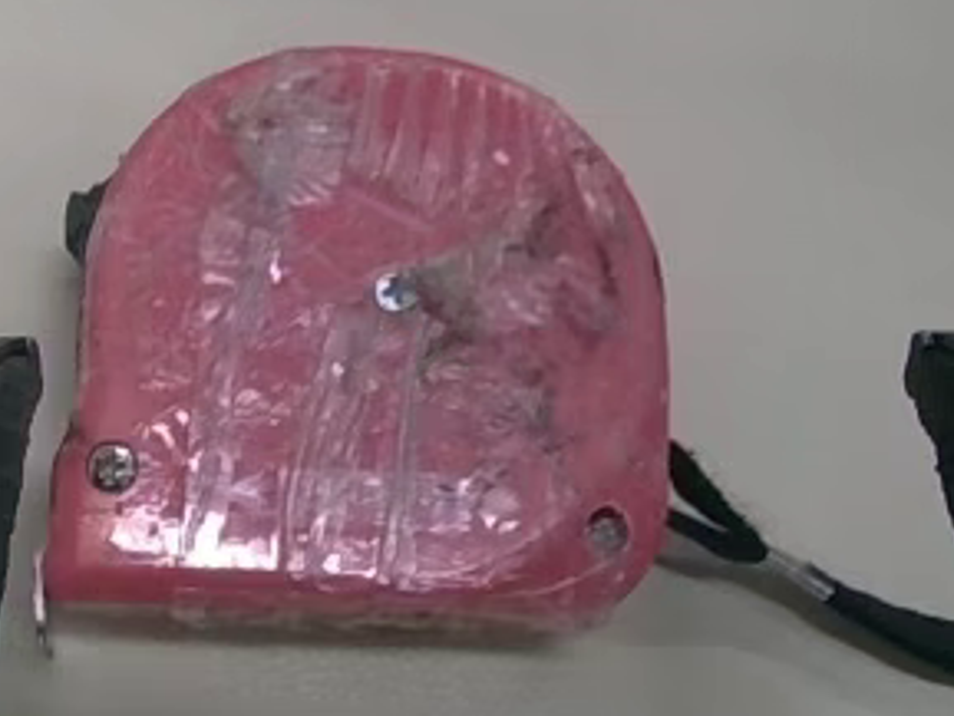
How far does the pink tape measure lie from the point of view of this shot (mm)?
Answer: 116 mm
Before the grasp: does the pink tape measure fit within a 100 mm grip aperture?
Answer: yes
